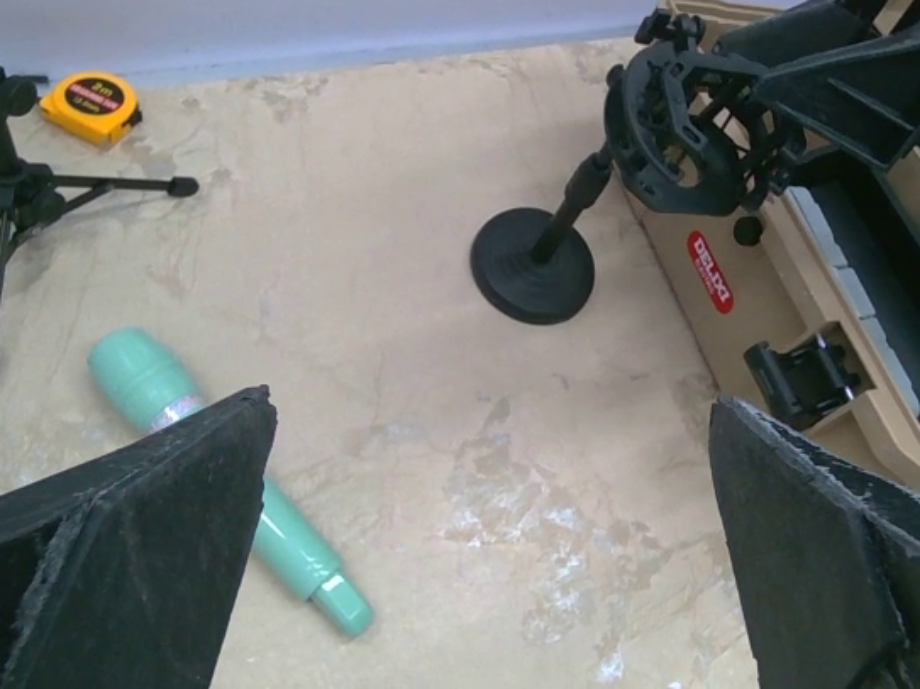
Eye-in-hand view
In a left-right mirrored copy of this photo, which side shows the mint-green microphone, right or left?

Right.

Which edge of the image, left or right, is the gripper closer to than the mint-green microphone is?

Right.

